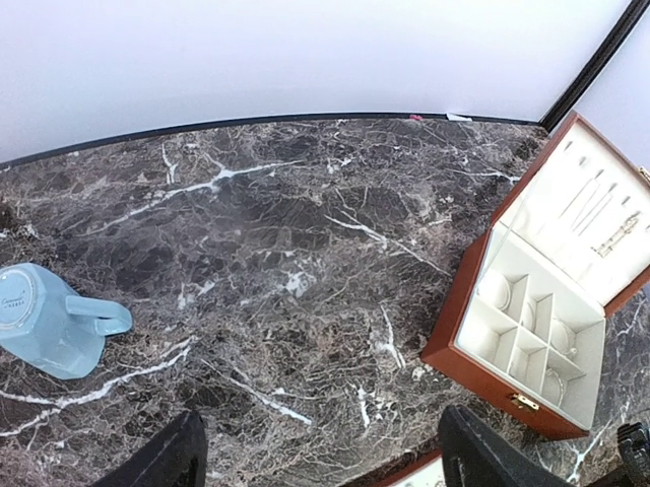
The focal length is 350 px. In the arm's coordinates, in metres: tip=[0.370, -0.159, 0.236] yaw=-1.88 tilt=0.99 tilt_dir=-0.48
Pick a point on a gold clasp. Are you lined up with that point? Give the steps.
Gold clasp: pixel (522, 403)
Going straight down, the gripper lands at: (262, 432)
Offset right in the picture: about 0.252 m
Offset up in the picture: about 0.008 m
Picture right, in the arm's axes = (cos(yaw), sin(yaw)) = (cos(-1.88), sin(-1.88)) = (-0.304, -0.953)
Picture up, in the arm's axes = (-sin(yaw), cos(yaw)) = (0.953, -0.304)
Move = offset right * picture right + offset up * picture up = 0.252 * (-0.304, -0.953) + 0.008 * (0.953, -0.304) = (-0.069, -0.243) m
Goal = tip + move = (0.370, -0.159) + (-0.069, -0.243) = (0.301, -0.402) m
Distance to move = sqrt((-0.069)^2 + (-0.243)^2) = 0.253 m
Lined up (within 0.02 m)? 0.253 >= 0.02, so no
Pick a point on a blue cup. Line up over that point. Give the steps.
Blue cup: pixel (55, 329)
Going straight down, the gripper lands at: (262, 432)
Offset right in the picture: about -0.167 m
Offset up in the picture: about 0.052 m
Picture right, in the arm's axes = (cos(yaw), sin(yaw)) = (cos(-1.88), sin(-1.88)) = (-0.304, -0.953)
Picture up, in the arm's axes = (-sin(yaw), cos(yaw)) = (0.953, -0.304)
Move = offset right * picture right + offset up * picture up = -0.167 * (-0.304, -0.953) + 0.052 * (0.953, -0.304) = (0.100, 0.143) m
Goal = tip + move = (0.370, -0.159) + (0.100, 0.143) = (0.470, -0.016) m
Distance to move = sqrt(0.100^2 + 0.143^2) = 0.174 m
Lined up to begin with (within 0.02 m)? 0.174 >= 0.02, so no
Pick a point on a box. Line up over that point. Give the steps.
Box: pixel (561, 258)
Going straight down, the gripper lands at: (262, 432)
Offset right in the picture: about 0.354 m
Offset up in the picture: about 0.174 m
Picture right, in the arm's axes = (cos(yaw), sin(yaw)) = (cos(-1.88), sin(-1.88)) = (-0.304, -0.953)
Picture up, in the arm's axes = (-sin(yaw), cos(yaw)) = (0.953, -0.304)
Move = offset right * picture right + offset up * picture up = 0.354 * (-0.304, -0.953) + 0.174 * (0.953, -0.304) = (0.058, -0.390) m
Goal = tip + move = (0.370, -0.159) + (0.058, -0.390) = (0.428, -0.549) m
Distance to move = sqrt(0.058^2 + (-0.390)^2) = 0.394 m
Lined up to begin with (within 0.02 m)? 0.394 >= 0.02, so no
